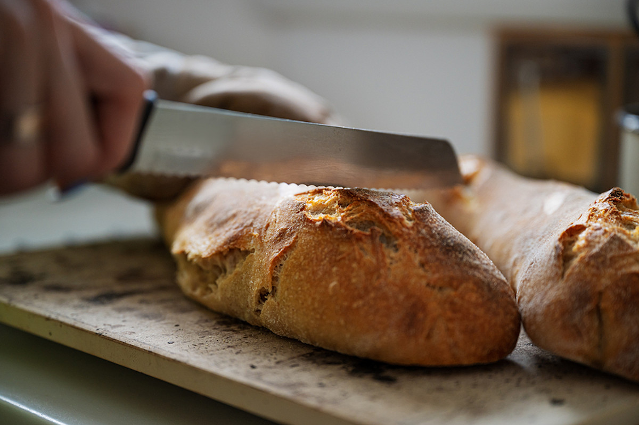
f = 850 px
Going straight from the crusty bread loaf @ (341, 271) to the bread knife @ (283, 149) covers 10.0 cm.
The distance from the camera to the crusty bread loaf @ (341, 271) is 44.9 cm.
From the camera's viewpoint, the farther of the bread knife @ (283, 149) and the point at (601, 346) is the bread knife @ (283, 149).
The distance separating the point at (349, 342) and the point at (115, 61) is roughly 29.8 cm.
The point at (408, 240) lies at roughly 44.9 cm from the camera.
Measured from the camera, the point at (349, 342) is 44.3 cm away.
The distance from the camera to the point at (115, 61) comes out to 61.8 cm.
